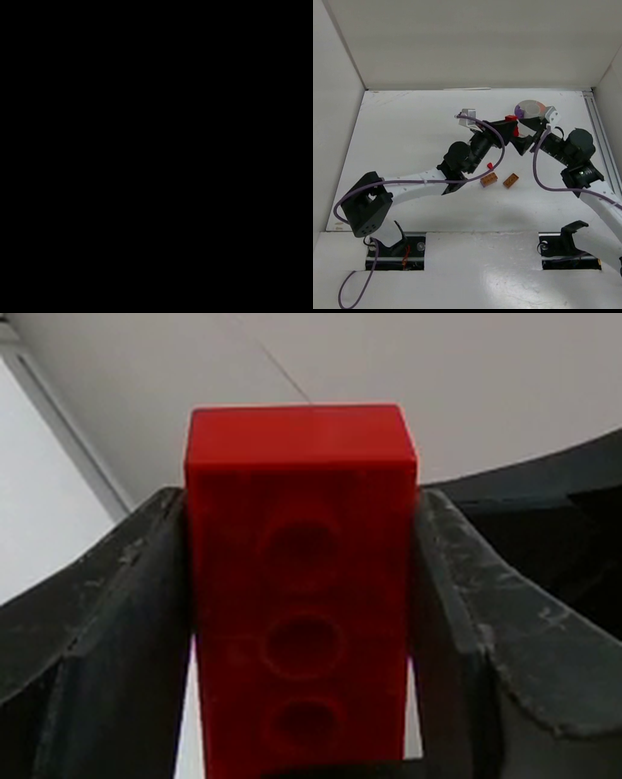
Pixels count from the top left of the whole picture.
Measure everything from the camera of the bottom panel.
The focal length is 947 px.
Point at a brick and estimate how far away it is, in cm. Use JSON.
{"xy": [300, 596], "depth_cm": 13.5}
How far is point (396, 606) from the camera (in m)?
0.137
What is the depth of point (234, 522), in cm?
13.0
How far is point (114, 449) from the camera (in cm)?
80.2
